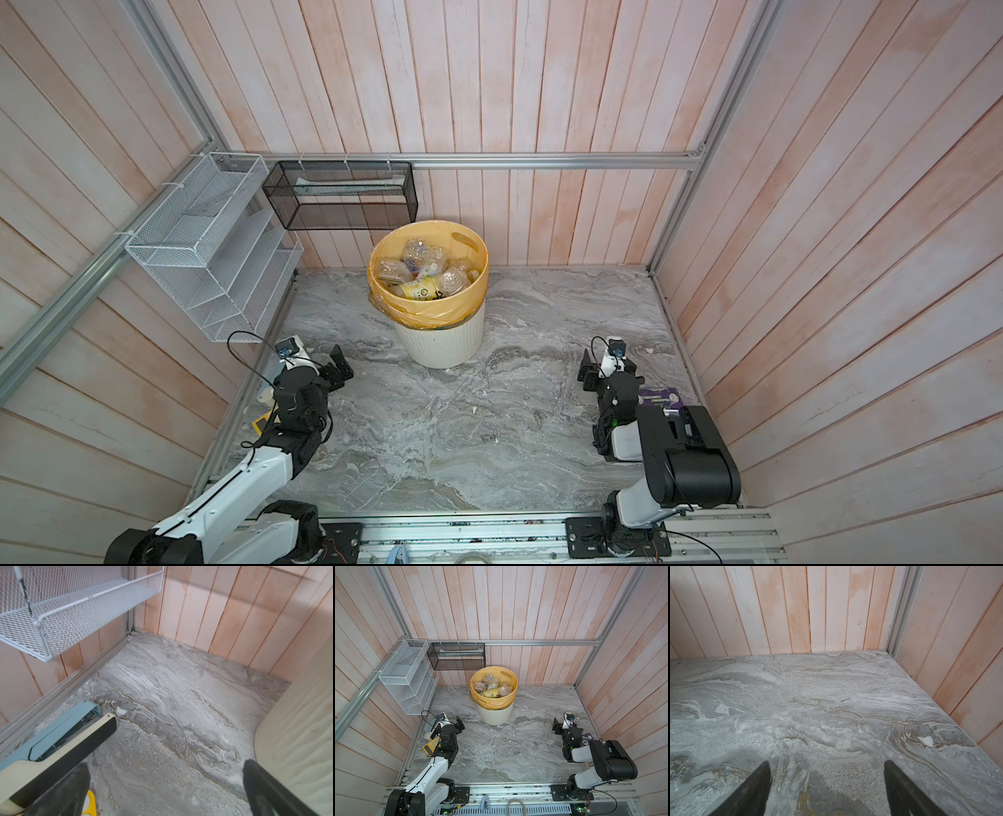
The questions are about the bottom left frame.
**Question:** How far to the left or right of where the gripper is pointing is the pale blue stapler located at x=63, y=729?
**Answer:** 14.3 cm to the left

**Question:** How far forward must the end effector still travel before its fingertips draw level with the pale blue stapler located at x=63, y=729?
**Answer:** 10.9 cm

